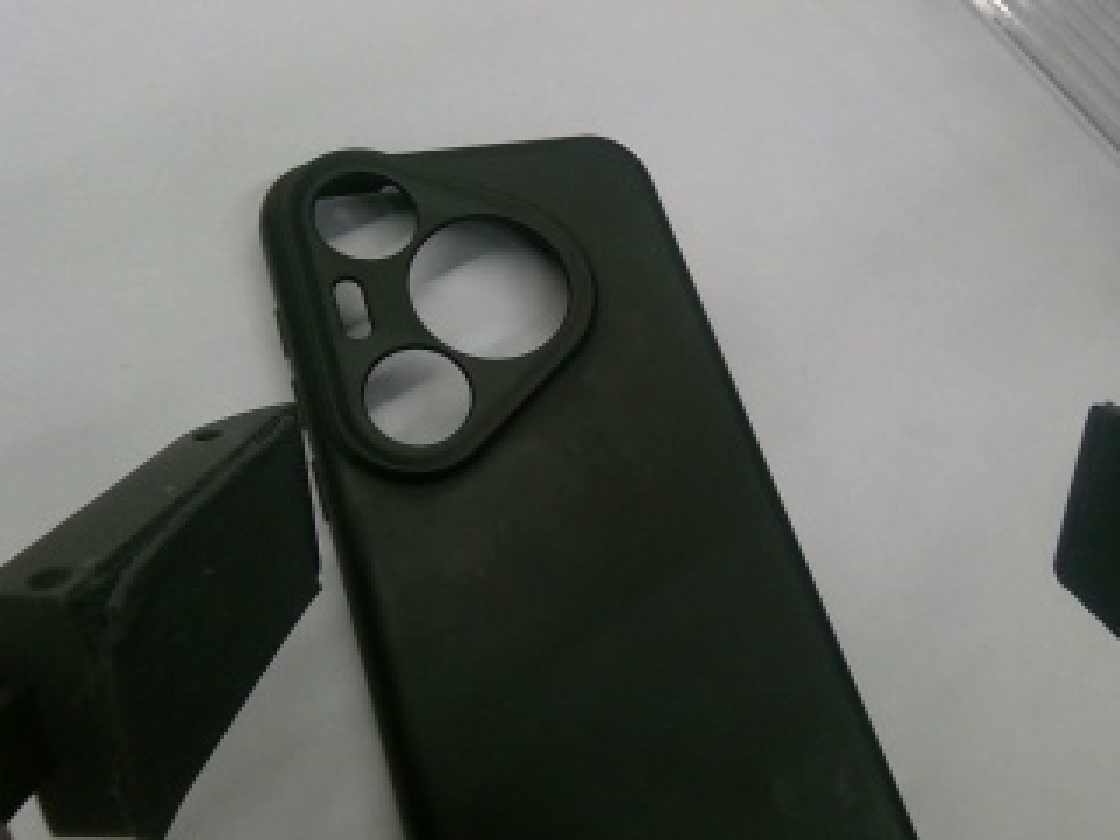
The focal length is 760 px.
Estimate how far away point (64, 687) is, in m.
0.056
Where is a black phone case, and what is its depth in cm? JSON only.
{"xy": [614, 691], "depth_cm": 12.0}
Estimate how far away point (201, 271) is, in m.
0.137
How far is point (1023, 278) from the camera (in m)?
0.192
